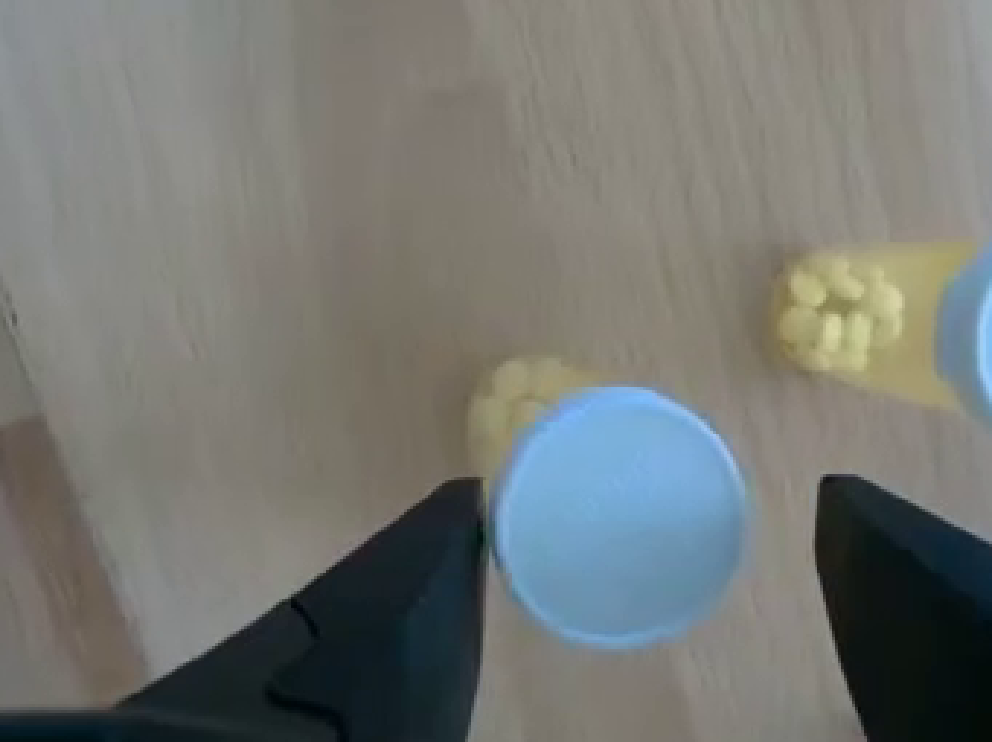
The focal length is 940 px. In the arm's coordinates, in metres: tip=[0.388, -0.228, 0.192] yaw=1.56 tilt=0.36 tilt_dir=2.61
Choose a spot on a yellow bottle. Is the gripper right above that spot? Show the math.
Yellow bottle: pixel (618, 519)
Going straight down, the gripper lands at: (667, 514)
Error right in the image ≈ -0.009 m
Error up in the image ≈ 0.003 m
Image right, in the arm's axes = (cos(yaw), sin(yaw)) = (cos(1.56), sin(1.56)) = (0.011, 1.000)
Image up, in the arm's axes = (-sin(yaw), cos(yaw)) = (-1.000, 0.011)
Move = error right × image right + error up × image up = -0.009 × (0.011, 1.000) + 0.003 × (-1.000, 0.011) = (-0.003, -0.009) m
Target = tip + move = (0.388, -0.228) + (-0.003, -0.009) = (0.385, -0.237) m
Distance to move = √((-0.003)² + (-0.009)²) = 0.009 m
Lined up (within 0.02 m)? 0.009 < 0.02, so yes
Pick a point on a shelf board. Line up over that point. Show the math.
Shelf board: pixel (210, 176)
Going straight down, the gripper lands at: (667, 514)
Error right in the image ≈ -0.058 m
Error up in the image ≈ 0.044 m
Image right, in the arm's axes = (cos(yaw), sin(yaw)) = (cos(1.56), sin(1.56)) = (0.011, 1.000)
Image up, in the arm's axes = (-sin(yaw), cos(yaw)) = (-1.000, 0.011)
Move = error right × image right + error up × image up = -0.058 × (0.011, 1.000) + 0.044 × (-1.000, 0.011) = (-0.045, -0.058) m
Target = tip + move = (0.388, -0.228) + (-0.045, -0.058) = (0.343, -0.286) m
Distance to move = √((-0.045)² + (-0.058)²) = 0.073 m
Lined up to begin with (within 0.02 m)? 0.073 ≥ 0.02, so no
